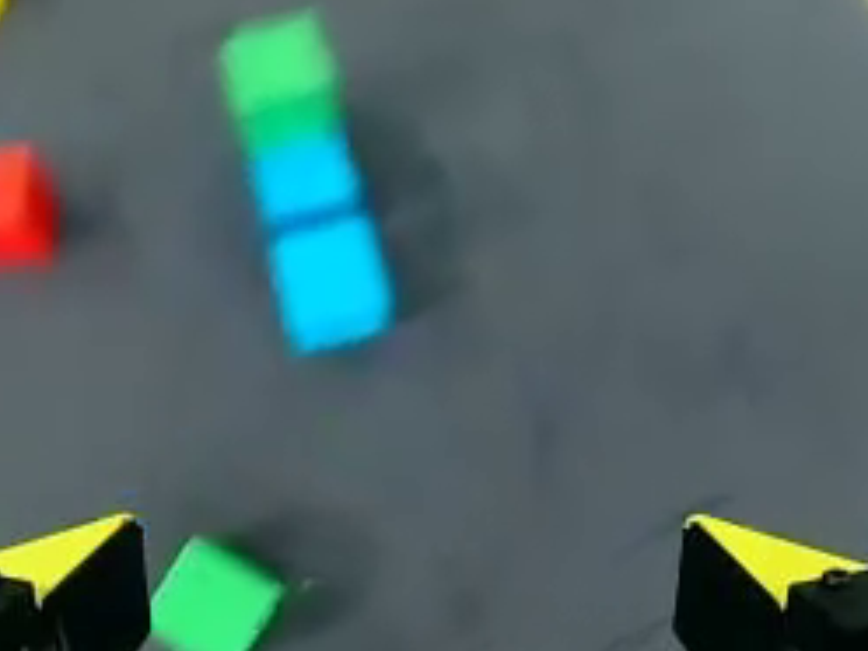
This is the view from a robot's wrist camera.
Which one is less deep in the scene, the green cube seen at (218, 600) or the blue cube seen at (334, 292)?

The green cube.

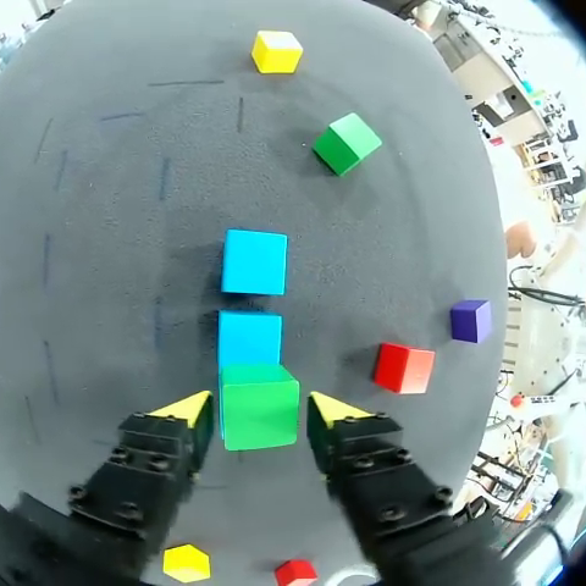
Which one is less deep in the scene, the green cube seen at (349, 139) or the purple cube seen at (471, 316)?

The green cube.

